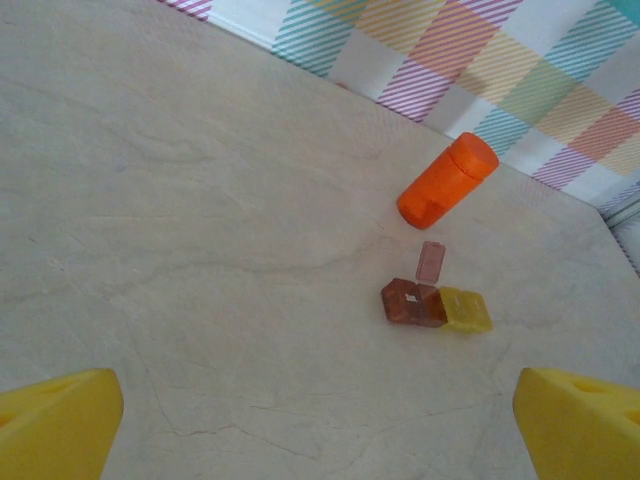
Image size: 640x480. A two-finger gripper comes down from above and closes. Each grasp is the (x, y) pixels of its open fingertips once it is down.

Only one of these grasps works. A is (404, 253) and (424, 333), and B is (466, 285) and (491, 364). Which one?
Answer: A

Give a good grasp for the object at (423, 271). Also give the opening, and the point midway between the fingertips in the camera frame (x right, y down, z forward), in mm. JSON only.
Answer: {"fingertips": [[413, 256], [446, 338]], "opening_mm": 89, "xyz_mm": [113, 53, 386]}

